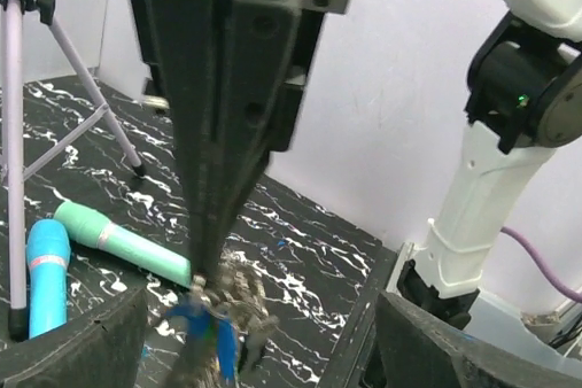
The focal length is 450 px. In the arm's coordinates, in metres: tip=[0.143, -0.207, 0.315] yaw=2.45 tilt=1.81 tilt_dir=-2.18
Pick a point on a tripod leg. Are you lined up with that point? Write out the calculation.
Tripod leg: pixel (56, 29)
Where the gripper would land, going straight down: below the image
Gap right in the image ≈ -0.206 m
Gap up in the image ≈ 0.388 m
Image right, in the arm's axes = (cos(yaw), sin(yaw)) = (cos(2.45), sin(2.45)) = (-0.770, 0.638)
Image up, in the arm's axes = (-sin(yaw), cos(yaw)) = (-0.638, -0.770)
Move = gap right × image right + gap up × image up = -0.206 × (-0.770, 0.638) + 0.388 × (-0.638, -0.770) = (-0.089, -0.430) m
Goal = tip + move = (0.143, -0.207) + (-0.089, -0.430) = (0.054, -0.637) m
Length of the move = √((-0.089)² + (-0.430)²) = 0.439 m
Lined up (within 0.02 m)? 0.439 ≥ 0.02, so no
